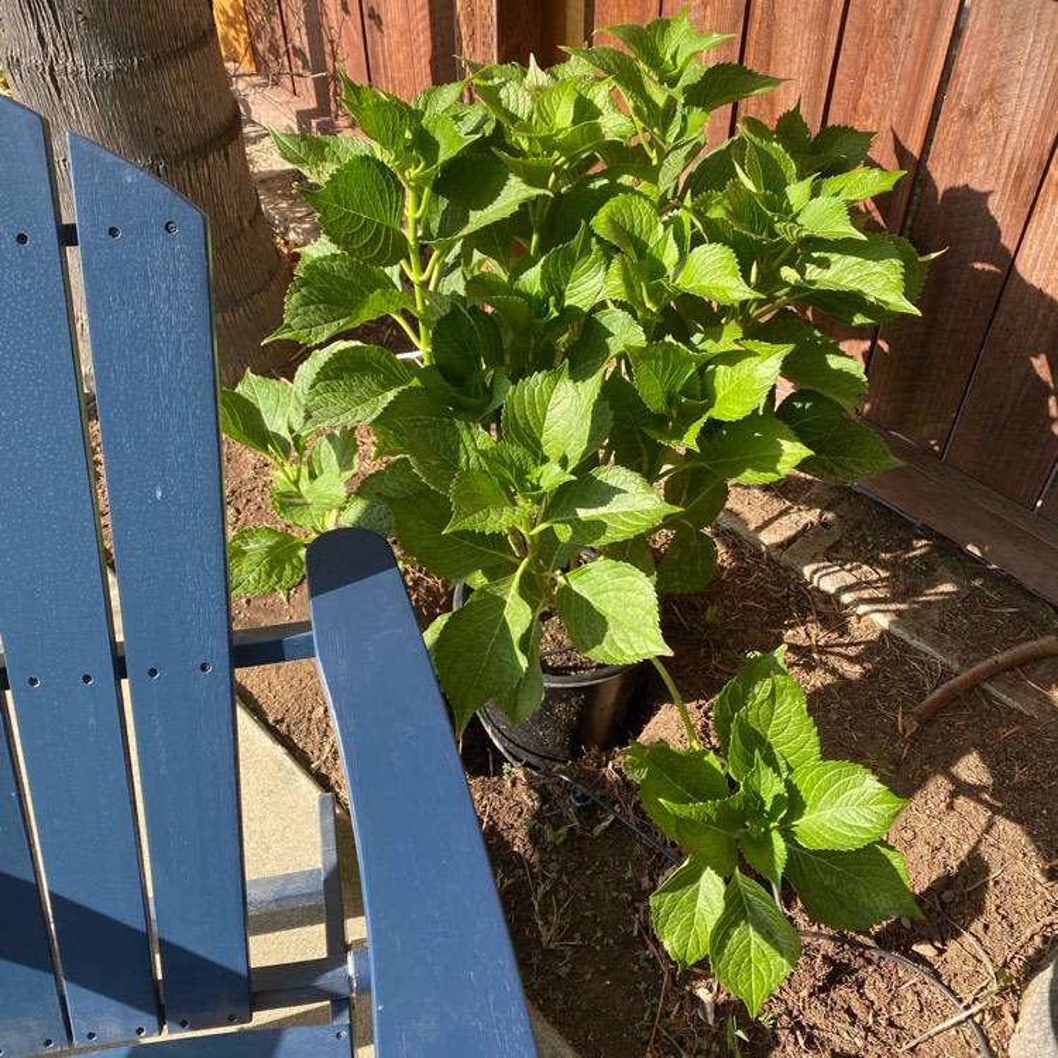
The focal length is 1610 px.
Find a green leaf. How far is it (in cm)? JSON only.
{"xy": [483, 649], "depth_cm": 180.1}
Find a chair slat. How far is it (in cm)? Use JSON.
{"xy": [168, 567], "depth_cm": 151.4}
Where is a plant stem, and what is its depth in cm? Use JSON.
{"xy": [677, 703], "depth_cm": 201.9}
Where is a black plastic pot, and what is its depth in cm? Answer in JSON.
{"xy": [566, 714], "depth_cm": 215.0}
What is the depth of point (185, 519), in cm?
150.4
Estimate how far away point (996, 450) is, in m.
2.35
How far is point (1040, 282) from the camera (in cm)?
217.0
